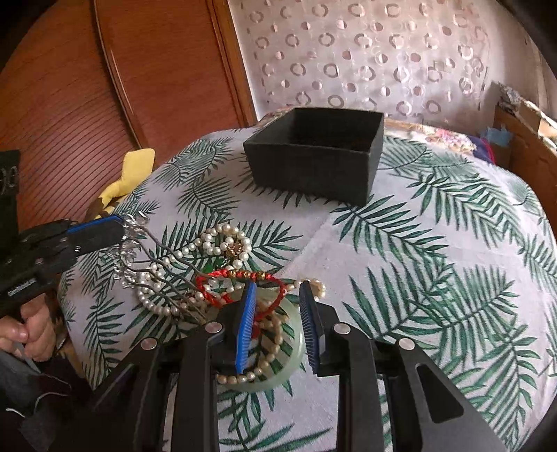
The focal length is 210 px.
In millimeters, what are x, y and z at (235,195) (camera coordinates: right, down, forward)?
(-49, -46, 246)

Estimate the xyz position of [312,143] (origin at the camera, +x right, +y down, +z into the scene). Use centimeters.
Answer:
(5.0, -13.0, 28.7)

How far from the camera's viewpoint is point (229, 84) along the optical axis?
3.539ft

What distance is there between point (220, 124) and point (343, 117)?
3.658 feet

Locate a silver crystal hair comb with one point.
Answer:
(131, 250)

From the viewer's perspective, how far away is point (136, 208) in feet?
0.967

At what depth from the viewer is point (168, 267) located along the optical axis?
0.189 metres

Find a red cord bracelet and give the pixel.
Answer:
(240, 275)

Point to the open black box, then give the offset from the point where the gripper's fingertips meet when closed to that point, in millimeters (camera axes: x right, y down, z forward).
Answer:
[313, 167], offset (32, -97, 57)

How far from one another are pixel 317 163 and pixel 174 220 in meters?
0.178

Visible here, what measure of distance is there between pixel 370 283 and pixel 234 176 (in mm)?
217

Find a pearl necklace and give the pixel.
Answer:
(216,240)

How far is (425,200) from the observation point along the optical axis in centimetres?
17.9

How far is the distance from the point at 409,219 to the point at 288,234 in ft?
0.373

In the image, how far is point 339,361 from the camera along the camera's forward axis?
0.067 meters

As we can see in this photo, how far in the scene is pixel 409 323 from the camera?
4.41 inches

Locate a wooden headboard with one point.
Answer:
[87,87]

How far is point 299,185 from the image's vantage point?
0.212 metres

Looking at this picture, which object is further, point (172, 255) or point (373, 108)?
point (373, 108)

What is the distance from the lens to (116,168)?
689 mm

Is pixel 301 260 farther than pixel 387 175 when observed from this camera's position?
No

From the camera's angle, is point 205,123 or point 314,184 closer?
point 314,184

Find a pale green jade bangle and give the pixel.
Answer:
[279,369]
